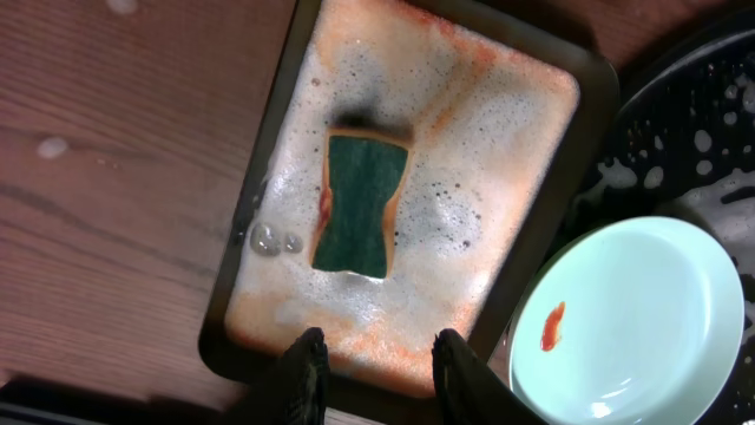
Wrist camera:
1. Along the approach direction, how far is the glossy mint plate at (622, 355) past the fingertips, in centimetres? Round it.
14 centimetres
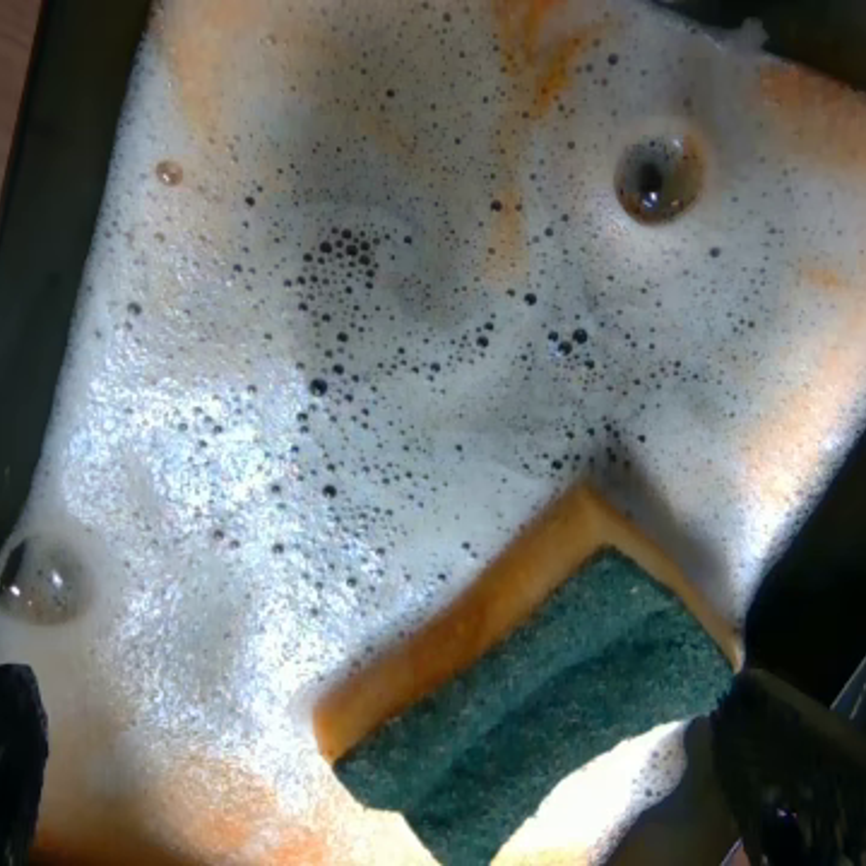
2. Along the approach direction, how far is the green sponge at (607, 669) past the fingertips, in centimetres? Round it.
6 centimetres
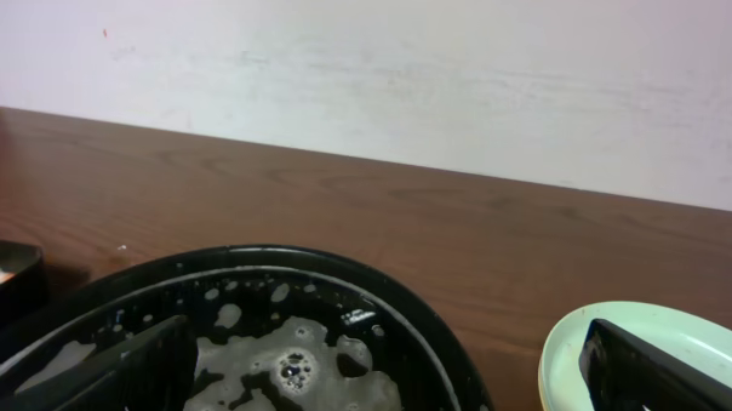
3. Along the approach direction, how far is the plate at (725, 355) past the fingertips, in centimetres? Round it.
15 centimetres
